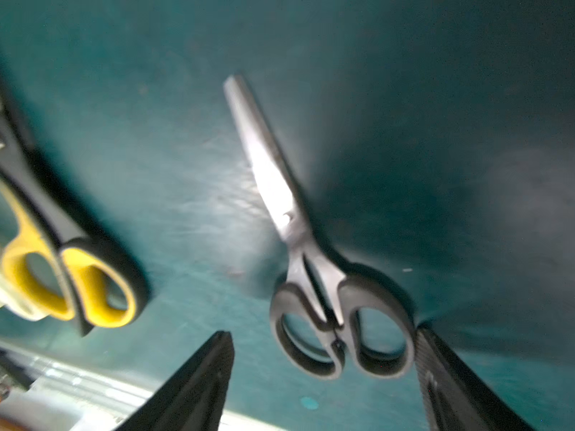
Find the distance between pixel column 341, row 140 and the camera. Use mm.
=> 65 mm.
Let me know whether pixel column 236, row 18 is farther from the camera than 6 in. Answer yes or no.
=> No.
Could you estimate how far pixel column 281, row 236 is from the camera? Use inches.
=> 3 in.
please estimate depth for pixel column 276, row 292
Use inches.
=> 4 in.
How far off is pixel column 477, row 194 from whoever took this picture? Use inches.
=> 2 in.
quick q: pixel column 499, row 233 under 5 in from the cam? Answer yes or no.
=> Yes.
